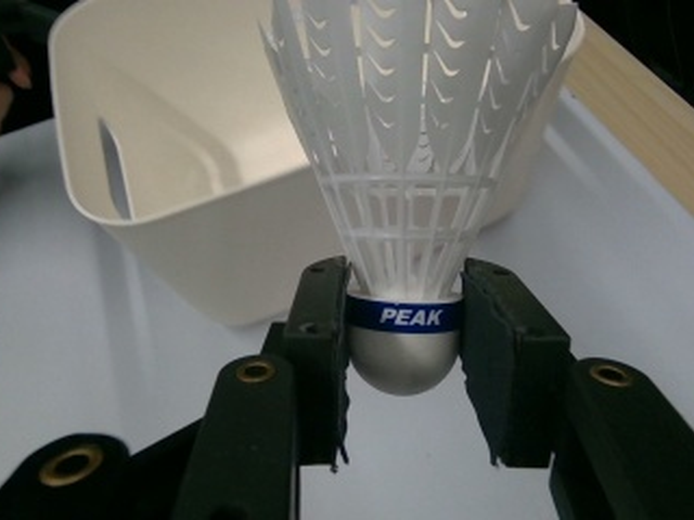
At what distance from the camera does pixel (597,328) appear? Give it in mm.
Close to 299 mm.
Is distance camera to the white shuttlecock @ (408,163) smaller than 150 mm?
Yep
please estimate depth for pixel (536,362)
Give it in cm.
It's about 7.0 cm away.
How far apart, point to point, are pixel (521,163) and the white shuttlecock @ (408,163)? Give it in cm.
Close to 22.7 cm.
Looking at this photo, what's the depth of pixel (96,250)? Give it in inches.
About 14.8 in.
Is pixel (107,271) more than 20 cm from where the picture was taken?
Yep
